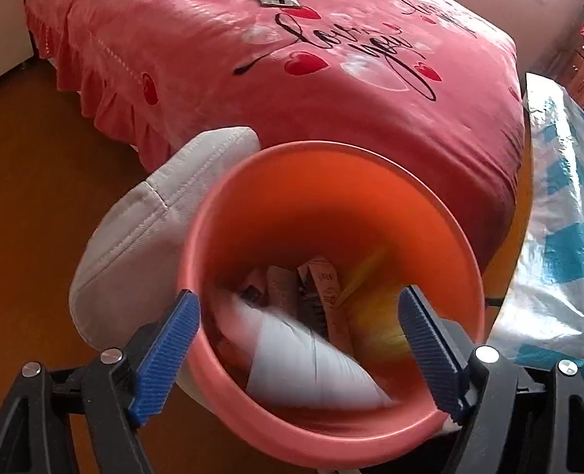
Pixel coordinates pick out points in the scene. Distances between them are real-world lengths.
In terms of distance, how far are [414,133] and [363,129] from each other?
57 mm

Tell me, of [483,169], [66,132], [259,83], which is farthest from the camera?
[66,132]

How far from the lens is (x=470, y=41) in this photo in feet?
2.048

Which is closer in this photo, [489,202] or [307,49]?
[489,202]

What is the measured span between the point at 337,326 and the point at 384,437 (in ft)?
0.586

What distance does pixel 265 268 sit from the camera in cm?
32.3

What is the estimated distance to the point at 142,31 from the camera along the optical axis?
409mm

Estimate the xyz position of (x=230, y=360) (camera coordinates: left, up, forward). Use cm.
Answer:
(3.5, -7.2, 16.8)

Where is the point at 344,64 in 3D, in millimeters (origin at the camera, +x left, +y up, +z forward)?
(-67, 222, 352)

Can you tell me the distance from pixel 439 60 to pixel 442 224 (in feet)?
1.435

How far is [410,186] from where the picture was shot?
0.783 ft

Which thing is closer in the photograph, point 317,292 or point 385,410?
point 385,410

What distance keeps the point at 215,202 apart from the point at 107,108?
1.942ft

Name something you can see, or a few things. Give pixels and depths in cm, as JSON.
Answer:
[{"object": "trash-filled pink bucket", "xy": [404, 174], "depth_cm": 23.7}]

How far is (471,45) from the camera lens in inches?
23.75

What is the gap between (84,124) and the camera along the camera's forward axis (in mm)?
829

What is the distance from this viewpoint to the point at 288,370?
165mm

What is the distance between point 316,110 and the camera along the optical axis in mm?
329
